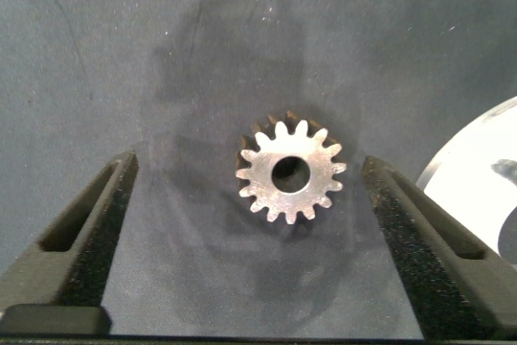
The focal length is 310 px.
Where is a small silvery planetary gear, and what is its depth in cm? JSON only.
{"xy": [288, 169], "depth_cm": 12.9}
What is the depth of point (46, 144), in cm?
14.1
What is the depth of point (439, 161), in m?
0.139
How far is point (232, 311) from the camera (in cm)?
17.4
